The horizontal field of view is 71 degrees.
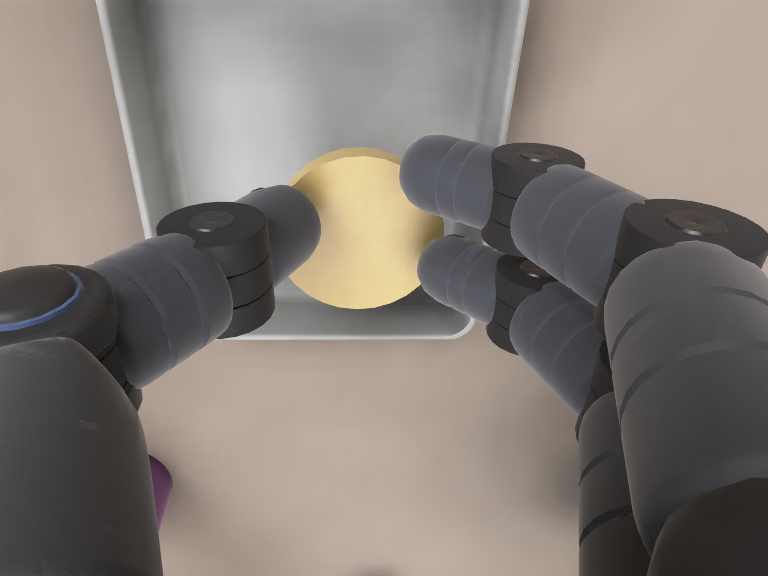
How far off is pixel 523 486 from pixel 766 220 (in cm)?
18.7

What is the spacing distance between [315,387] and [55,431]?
199 millimetres

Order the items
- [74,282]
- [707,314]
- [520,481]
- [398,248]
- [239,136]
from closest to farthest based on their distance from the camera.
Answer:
[707,314] < [74,282] < [398,248] < [239,136] < [520,481]

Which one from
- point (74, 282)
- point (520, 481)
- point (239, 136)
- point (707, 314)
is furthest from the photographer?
point (520, 481)

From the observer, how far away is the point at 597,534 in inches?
3.23

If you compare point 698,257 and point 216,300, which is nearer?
point 698,257

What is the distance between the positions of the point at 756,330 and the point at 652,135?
6.57 inches

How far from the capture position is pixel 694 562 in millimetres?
46

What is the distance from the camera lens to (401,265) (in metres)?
0.17

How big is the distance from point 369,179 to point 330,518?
0.778ft

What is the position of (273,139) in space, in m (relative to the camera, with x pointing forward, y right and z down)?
(0.195, -0.040, -0.054)

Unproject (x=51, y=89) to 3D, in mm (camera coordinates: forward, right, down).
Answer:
(184, -114, -68)

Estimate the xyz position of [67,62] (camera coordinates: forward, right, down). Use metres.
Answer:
(0.180, -0.106, -0.076)

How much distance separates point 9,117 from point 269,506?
0.759ft

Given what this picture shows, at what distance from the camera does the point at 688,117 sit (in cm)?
20.4

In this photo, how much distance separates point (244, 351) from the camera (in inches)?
9.80

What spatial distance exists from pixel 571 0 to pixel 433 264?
10.6cm

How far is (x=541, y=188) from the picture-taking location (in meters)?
0.11

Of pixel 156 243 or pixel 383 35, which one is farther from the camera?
pixel 383 35

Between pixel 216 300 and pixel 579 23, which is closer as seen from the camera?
pixel 216 300

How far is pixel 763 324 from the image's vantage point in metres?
0.07

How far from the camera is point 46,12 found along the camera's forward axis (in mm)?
172

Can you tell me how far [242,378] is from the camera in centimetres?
25.7
